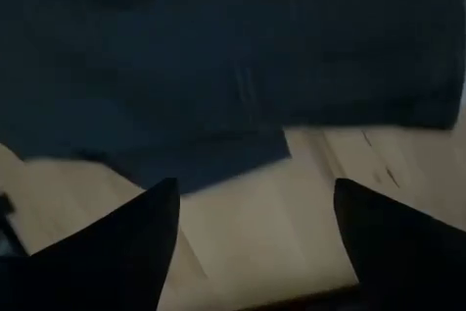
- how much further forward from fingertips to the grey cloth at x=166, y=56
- 144 mm
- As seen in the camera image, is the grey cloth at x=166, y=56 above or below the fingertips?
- above
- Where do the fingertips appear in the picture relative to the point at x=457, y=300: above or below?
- above
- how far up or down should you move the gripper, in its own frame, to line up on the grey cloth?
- 29 mm up
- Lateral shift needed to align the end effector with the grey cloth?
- 54 mm to the left
